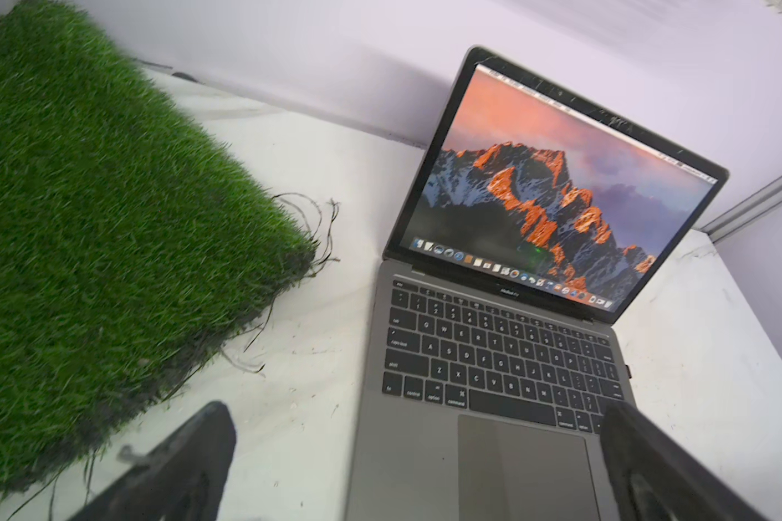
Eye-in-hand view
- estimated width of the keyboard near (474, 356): 10.5 centimetres.
